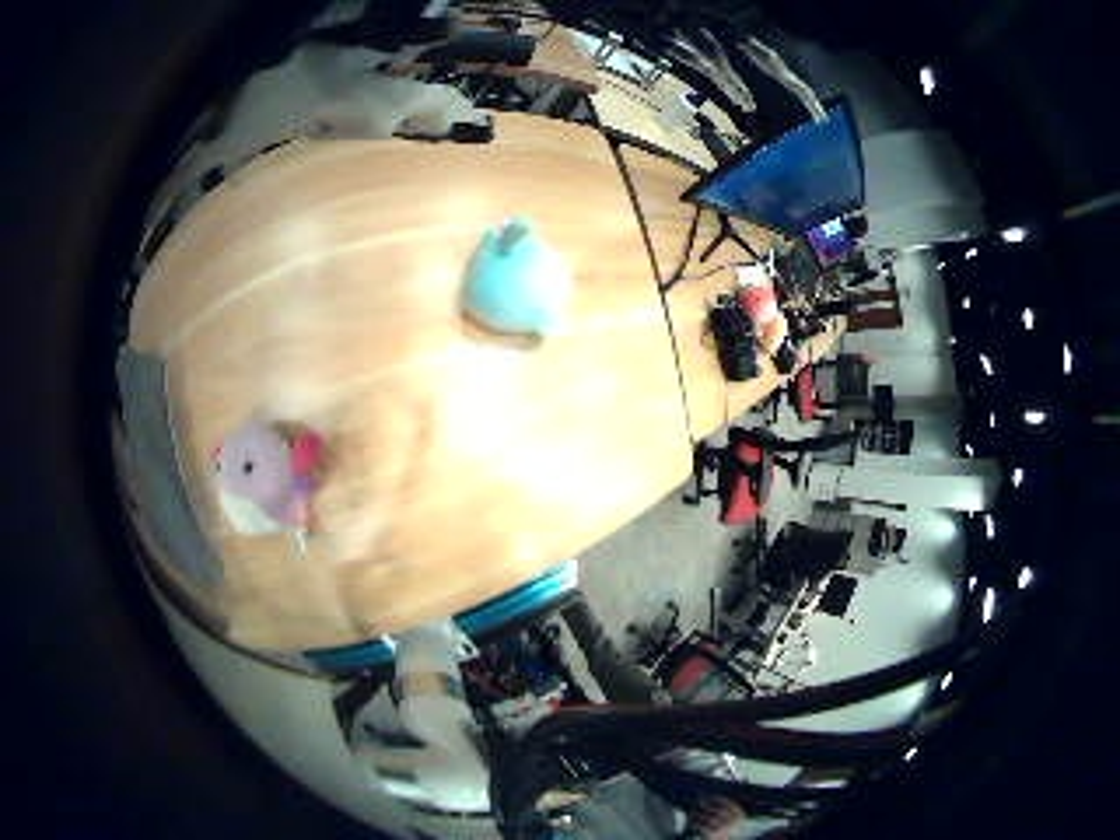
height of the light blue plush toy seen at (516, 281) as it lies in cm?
11.6 cm
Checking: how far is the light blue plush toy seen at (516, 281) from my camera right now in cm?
23.8 cm
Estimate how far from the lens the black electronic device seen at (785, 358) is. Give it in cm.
76.9 cm
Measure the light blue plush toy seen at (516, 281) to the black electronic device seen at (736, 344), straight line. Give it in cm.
55.6 cm
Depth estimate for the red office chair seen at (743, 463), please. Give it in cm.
96.2 cm
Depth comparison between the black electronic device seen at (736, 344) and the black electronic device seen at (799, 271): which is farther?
the black electronic device seen at (799, 271)
